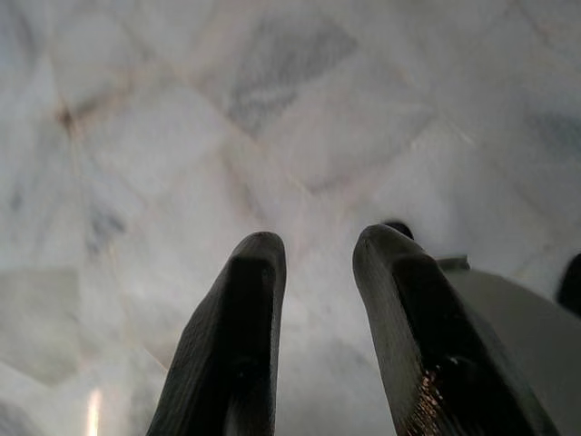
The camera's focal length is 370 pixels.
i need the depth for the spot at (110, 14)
about 79.3 centimetres
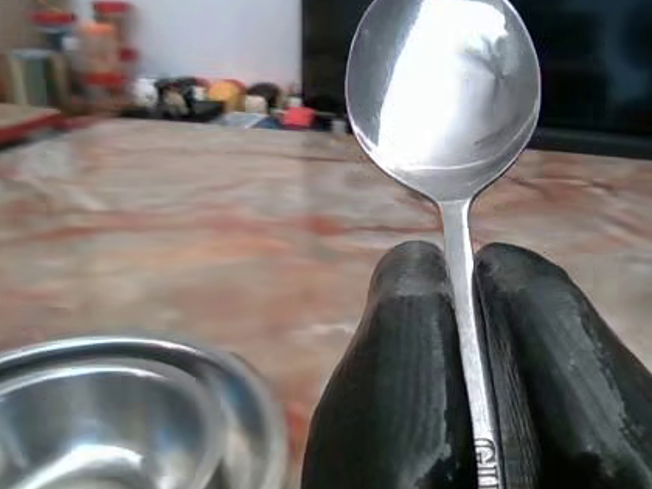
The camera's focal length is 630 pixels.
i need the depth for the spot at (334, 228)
about 55.4 centimetres
